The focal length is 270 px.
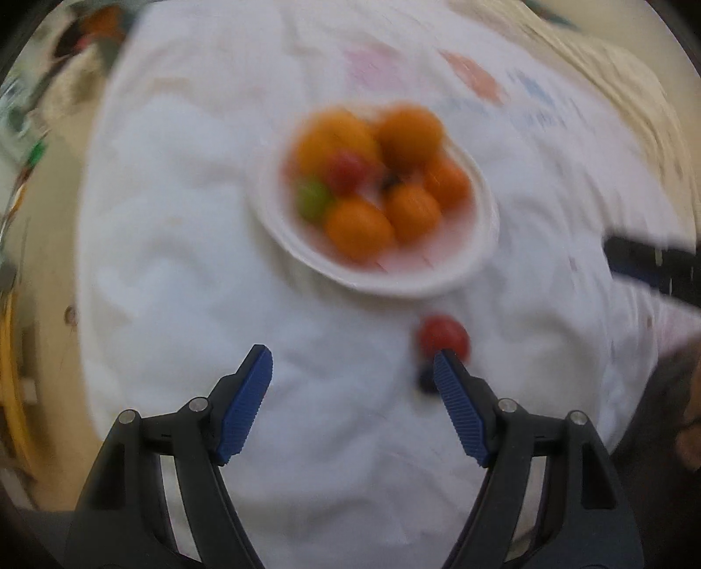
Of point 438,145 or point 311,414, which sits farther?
point 438,145

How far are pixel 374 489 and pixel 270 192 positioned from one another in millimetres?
208

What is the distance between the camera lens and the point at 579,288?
0.647 feet

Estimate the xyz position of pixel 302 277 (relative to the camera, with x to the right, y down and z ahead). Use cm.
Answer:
(-3.2, -0.3, 17.5)

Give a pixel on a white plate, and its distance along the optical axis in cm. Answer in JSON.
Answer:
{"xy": [443, 280], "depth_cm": 17.0}

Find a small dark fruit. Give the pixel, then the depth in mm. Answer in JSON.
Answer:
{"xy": [423, 381], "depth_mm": 163}

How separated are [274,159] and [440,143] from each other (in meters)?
0.132

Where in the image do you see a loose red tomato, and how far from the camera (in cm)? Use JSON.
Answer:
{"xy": [443, 335], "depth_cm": 16.3}

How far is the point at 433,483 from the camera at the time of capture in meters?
0.133

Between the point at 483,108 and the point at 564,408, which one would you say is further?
the point at 483,108

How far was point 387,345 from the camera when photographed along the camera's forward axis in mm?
172

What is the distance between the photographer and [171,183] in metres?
0.172

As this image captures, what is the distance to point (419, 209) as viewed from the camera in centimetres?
17.6

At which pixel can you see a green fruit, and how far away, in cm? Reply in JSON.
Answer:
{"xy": [313, 199], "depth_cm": 17.5}

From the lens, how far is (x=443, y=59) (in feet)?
0.937

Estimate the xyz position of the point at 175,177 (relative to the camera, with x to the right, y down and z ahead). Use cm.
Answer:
(-14.4, -8.4, 17.4)

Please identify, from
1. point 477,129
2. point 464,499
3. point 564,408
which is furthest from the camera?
point 477,129

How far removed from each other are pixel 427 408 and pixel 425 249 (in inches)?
4.53

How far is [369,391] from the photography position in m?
0.159

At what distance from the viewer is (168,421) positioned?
0.201 feet

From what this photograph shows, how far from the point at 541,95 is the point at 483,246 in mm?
411
